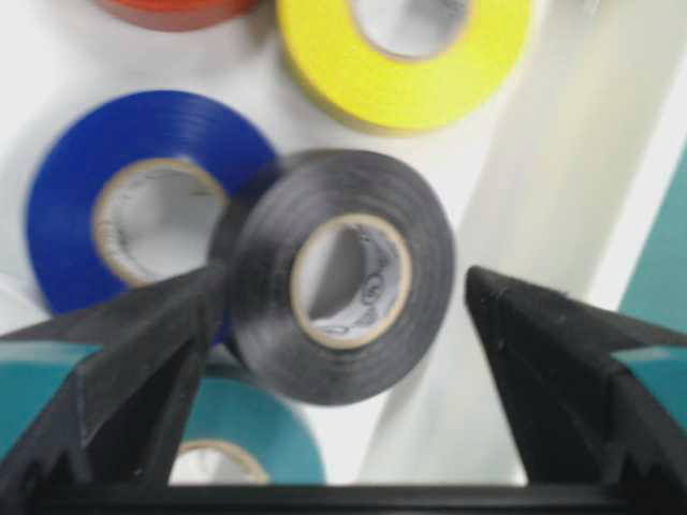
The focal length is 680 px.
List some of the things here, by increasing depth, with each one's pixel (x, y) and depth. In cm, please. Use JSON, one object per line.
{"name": "blue electrical tape roll", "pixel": [85, 212], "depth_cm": 19.0}
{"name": "black electrical tape roll", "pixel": [359, 352], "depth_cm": 19.3}
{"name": "yellow electrical tape roll", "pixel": [326, 44], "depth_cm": 19.5}
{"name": "blue electrical tape roll", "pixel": [263, 440], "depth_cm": 19.5}

